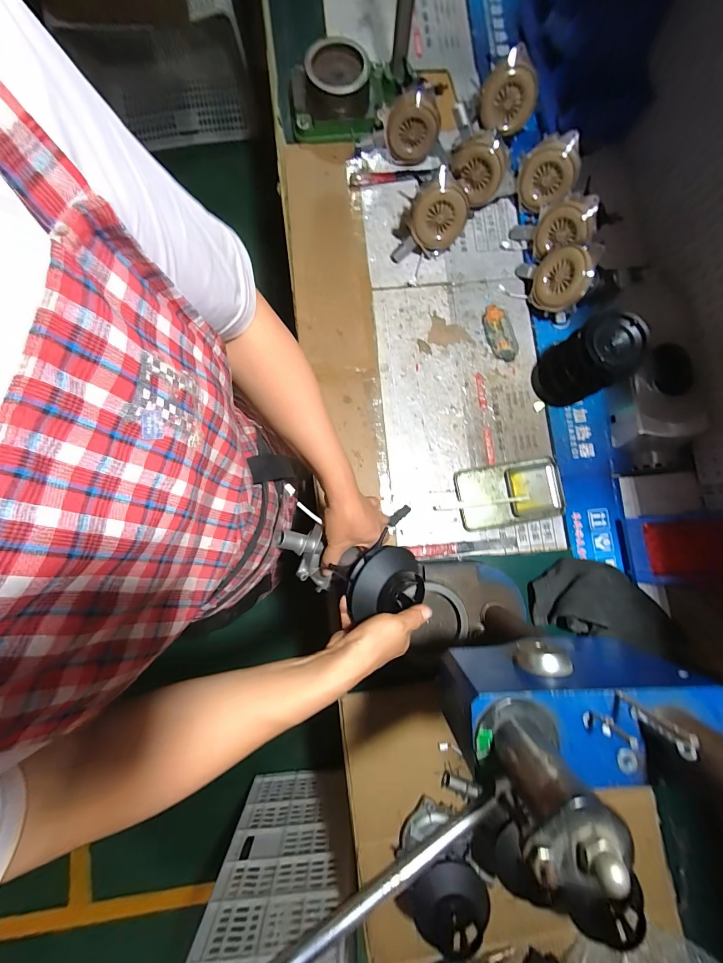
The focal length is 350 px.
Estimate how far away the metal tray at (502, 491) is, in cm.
66.3
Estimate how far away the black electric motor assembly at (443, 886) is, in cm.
49.9
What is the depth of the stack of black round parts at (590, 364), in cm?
61.0
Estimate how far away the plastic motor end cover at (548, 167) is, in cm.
69.3
